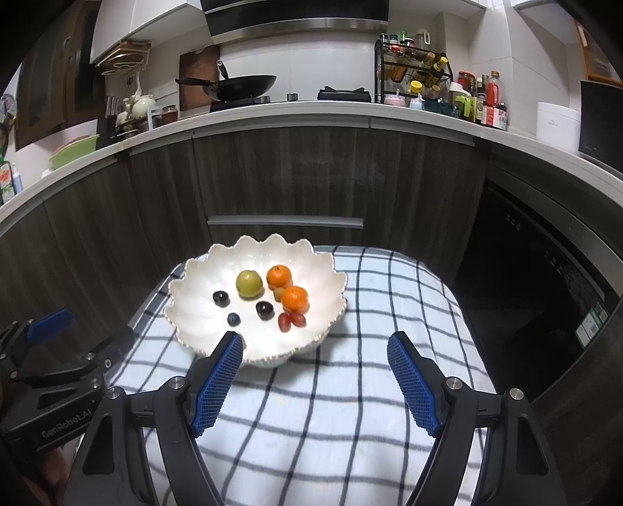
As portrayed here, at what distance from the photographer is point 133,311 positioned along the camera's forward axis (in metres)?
0.869

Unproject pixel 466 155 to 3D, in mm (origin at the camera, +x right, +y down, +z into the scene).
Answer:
(494, -367, 604)

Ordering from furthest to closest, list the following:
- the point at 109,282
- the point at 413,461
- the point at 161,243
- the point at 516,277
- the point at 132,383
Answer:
1. the point at 161,243
2. the point at 109,282
3. the point at 516,277
4. the point at 132,383
5. the point at 413,461

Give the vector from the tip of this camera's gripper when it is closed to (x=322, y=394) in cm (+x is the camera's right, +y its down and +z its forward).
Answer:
(0.9, 12.5, 14.7)

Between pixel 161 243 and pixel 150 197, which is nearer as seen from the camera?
pixel 150 197

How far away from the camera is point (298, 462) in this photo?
0.200 meters

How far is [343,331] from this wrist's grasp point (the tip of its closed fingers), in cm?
24.5

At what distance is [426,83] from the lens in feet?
2.488

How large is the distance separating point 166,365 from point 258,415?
166 mm

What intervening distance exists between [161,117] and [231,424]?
1519 millimetres

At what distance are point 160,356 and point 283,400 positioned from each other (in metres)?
0.210

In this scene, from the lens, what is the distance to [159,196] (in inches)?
31.76

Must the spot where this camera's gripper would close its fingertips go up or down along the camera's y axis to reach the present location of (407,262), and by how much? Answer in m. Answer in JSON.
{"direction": "up", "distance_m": 0.049}

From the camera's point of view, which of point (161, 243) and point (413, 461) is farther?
point (161, 243)

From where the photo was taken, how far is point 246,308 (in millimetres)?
393

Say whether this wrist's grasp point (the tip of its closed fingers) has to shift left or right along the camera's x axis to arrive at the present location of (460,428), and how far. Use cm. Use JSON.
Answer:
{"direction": "right", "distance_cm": 4.2}

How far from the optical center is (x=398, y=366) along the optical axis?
9.8cm

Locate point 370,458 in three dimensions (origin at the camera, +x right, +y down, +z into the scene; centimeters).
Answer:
(6.2, 21.1, 20.0)

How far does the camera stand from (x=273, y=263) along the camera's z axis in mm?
468

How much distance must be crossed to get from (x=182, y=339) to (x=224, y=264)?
0.657 ft

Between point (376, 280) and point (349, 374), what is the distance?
209 millimetres

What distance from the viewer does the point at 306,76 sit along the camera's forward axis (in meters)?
0.932

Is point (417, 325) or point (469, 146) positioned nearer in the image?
point (417, 325)

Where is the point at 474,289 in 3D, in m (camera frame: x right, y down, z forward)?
(0.556, 0.074, 0.700)

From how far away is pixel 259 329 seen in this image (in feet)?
1.176

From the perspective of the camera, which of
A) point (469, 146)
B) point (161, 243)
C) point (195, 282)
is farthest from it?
point (161, 243)

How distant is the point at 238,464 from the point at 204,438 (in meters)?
0.055
